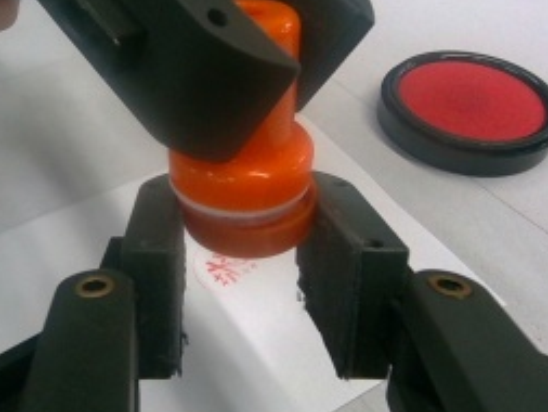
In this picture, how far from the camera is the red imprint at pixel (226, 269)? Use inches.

Estimated at 6.2 inches.

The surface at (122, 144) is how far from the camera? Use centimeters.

Estimated at 19.4 centimeters.

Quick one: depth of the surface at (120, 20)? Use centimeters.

Roughly 5.8 centimeters.

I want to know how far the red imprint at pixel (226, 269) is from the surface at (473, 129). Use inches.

Approximately 4.3 inches.

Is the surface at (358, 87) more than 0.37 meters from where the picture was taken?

No

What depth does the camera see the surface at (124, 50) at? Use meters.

Estimated at 0.058 meters.

